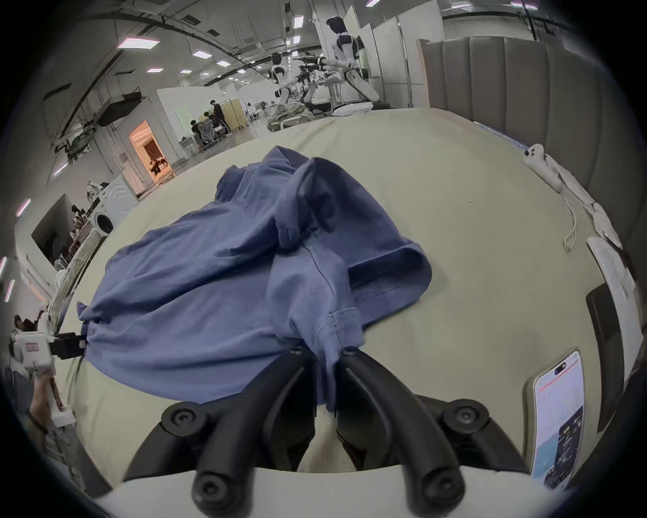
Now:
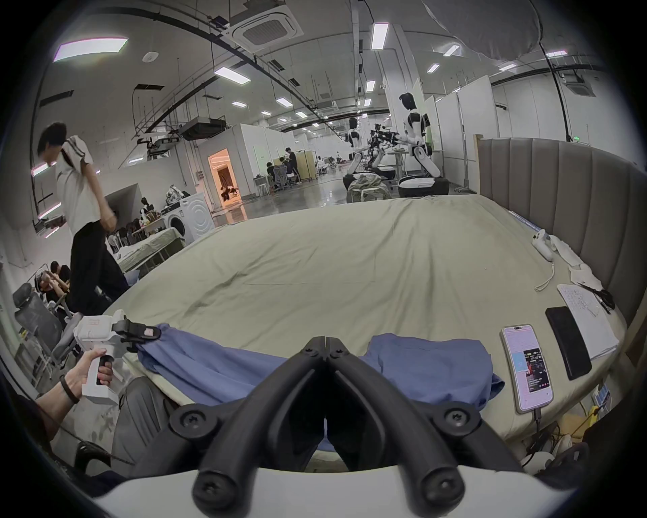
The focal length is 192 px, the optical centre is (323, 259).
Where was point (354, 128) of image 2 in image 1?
[278, 64]
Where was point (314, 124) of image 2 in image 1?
[240, 71]
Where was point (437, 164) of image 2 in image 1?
[376, 89]
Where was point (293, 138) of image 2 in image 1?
[219, 91]
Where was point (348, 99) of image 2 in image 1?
[275, 40]
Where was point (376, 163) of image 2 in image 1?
[308, 97]
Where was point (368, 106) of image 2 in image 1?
[298, 43]
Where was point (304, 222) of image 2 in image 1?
[194, 177]
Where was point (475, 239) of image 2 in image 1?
[437, 151]
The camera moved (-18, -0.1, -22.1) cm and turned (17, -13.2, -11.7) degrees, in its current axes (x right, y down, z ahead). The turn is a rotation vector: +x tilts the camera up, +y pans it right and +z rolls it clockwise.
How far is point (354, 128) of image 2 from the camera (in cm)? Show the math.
In image 1: (278, 64)
Lens distortion: too large to triangulate
Estimated depth: about 331.7 cm
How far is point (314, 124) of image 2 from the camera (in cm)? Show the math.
In image 1: (240, 71)
Lens distortion: too large to triangulate
Estimated depth: about 680.5 cm
